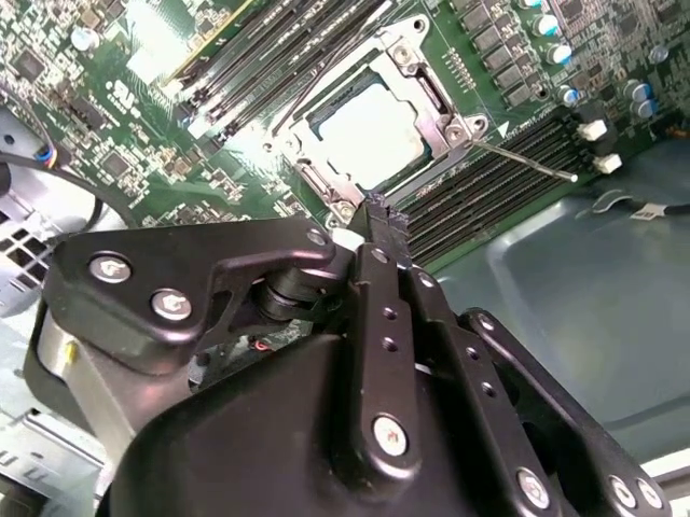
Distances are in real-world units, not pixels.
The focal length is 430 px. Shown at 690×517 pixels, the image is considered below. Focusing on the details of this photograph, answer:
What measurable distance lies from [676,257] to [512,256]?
2.98 inches

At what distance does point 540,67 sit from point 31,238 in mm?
303

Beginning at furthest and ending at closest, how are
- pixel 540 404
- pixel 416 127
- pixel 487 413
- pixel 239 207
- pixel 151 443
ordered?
pixel 239 207, pixel 416 127, pixel 540 404, pixel 487 413, pixel 151 443

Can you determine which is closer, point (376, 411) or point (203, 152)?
point (376, 411)

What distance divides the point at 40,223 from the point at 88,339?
25.1 centimetres

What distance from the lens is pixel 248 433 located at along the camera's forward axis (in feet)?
0.199

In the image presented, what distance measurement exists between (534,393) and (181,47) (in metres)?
0.207

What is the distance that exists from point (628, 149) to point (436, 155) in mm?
101

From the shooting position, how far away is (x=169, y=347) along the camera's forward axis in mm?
67

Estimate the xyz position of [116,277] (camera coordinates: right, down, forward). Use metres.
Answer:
(-0.037, 0.003, 0.070)

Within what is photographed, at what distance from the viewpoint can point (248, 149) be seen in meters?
0.226

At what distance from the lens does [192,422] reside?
0.058 m

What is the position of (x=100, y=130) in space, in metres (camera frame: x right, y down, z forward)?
(-0.128, -0.066, 0.224)

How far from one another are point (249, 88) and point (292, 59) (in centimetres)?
2.5

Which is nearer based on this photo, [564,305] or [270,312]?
[270,312]

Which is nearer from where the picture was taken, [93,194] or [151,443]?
[151,443]

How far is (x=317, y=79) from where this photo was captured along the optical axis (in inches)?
8.07

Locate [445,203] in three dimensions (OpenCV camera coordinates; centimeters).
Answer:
(5.7, -2.9, 23.6)

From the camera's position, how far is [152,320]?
2.61 inches

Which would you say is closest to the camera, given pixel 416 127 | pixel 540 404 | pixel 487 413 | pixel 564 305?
pixel 487 413

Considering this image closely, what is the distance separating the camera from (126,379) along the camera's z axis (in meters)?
0.067

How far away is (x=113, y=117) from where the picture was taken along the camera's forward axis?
0.724 ft

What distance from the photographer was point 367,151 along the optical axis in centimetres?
21.7
